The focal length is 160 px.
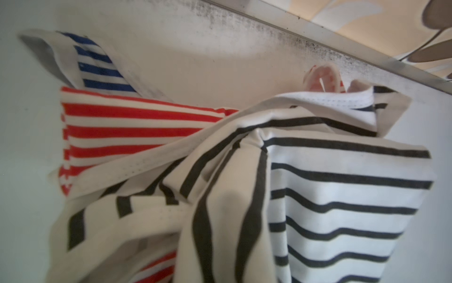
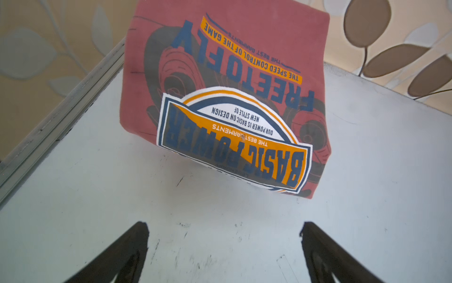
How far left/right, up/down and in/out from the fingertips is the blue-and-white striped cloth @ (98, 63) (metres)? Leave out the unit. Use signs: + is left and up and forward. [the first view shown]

(0.084, 0.084, 0.056)

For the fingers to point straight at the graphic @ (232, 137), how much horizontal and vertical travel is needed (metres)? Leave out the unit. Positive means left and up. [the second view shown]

(-0.010, 0.014)

